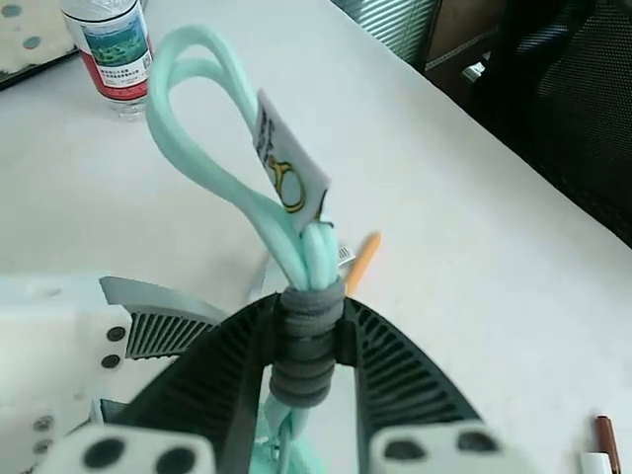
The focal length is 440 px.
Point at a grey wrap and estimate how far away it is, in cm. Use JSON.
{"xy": [306, 346], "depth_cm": 12.7}
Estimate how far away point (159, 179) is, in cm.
43.4
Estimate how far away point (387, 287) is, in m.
0.42
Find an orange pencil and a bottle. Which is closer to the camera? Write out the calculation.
Orange pencil: at (362, 260), depth ~ 42.4 cm
Bottle: at (108, 49), depth ~ 37.7 cm
Compare the depths: 37.7 < 42.4
Answer: bottle
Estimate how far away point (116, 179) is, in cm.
42.6
